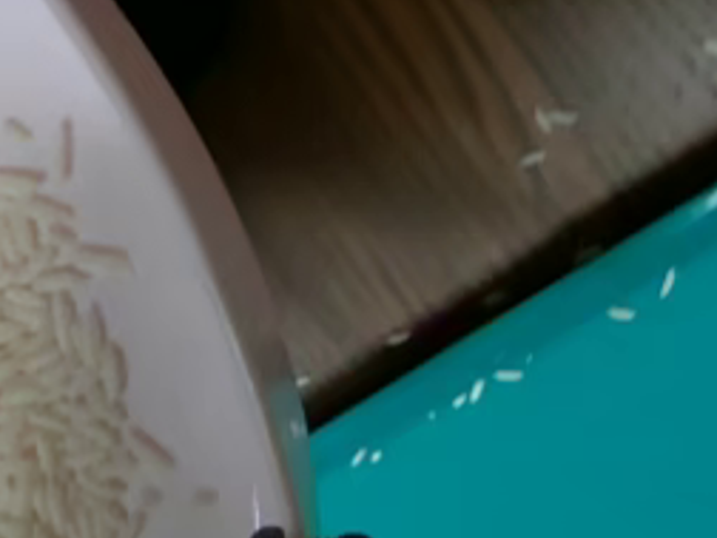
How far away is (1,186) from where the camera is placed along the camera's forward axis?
0.314 ft

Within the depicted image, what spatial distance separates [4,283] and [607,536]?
7.53 inches

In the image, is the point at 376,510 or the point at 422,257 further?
the point at 376,510

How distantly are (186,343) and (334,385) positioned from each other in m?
0.148

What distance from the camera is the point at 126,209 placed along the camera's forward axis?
9.4 cm

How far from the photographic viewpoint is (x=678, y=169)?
208 mm

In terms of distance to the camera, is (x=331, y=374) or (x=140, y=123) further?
(x=331, y=374)

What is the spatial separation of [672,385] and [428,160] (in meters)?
0.080

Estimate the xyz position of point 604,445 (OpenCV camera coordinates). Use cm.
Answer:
(6.1, 4.4, 23.5)

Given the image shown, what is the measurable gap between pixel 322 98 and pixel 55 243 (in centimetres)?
12.5

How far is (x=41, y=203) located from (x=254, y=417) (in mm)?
32

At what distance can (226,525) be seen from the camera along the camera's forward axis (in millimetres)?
103

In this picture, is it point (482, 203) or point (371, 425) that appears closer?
point (482, 203)

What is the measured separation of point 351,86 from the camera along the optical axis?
212 mm

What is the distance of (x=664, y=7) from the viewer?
7.68 inches

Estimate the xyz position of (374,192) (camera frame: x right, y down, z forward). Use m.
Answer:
(0.003, -0.018, 0.221)

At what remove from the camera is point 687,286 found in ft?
0.705

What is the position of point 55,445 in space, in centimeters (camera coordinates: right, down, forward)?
(-3.5, 2.0, 10.4)

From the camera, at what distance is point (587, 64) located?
20.2cm

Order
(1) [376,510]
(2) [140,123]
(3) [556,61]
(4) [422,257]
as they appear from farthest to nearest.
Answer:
(1) [376,510] → (4) [422,257] → (3) [556,61] → (2) [140,123]

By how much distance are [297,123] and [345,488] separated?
0.329ft

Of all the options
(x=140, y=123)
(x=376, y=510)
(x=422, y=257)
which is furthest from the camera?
(x=376, y=510)

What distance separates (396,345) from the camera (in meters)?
0.236
